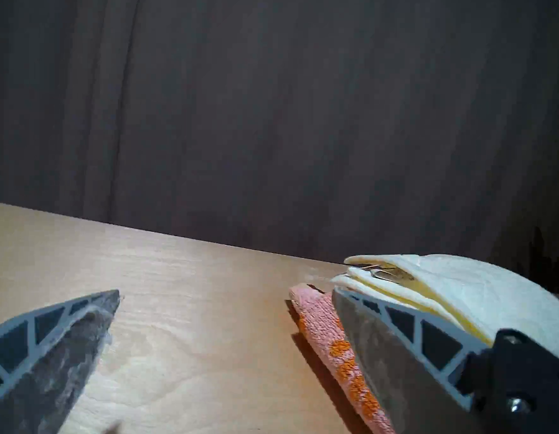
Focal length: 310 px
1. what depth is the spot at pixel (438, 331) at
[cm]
8.0 centimeters
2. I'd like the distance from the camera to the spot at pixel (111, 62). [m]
0.709 meters
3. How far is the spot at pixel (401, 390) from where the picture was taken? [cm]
7.8 centimeters
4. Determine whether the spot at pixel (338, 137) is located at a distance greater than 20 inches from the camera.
yep
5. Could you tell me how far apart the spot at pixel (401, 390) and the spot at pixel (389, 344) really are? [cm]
1.2 centimeters
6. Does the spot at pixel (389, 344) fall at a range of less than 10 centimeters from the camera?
yep
